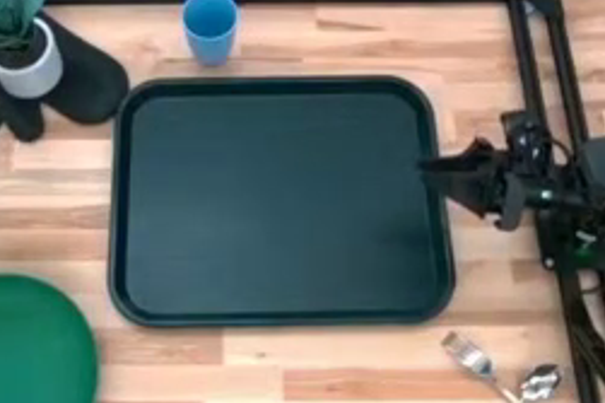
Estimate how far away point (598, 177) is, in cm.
77.7
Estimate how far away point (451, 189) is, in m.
0.84
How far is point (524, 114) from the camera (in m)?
0.84
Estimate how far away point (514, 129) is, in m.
0.84
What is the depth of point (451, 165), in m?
0.91
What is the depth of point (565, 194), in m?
0.84
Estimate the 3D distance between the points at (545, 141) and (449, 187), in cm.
11.2
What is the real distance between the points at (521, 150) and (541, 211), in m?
0.07
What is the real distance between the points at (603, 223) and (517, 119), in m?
0.18
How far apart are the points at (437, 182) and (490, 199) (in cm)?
5.9
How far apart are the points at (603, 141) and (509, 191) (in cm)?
11.0
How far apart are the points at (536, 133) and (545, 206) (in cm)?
9.2
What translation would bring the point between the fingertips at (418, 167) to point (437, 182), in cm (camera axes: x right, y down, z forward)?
1.3, 1.3, -3.4
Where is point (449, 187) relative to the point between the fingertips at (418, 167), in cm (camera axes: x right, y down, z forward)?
2.5, 1.8, -3.9
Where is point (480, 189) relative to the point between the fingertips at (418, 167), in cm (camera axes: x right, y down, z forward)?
5.7, 2.0, -4.7
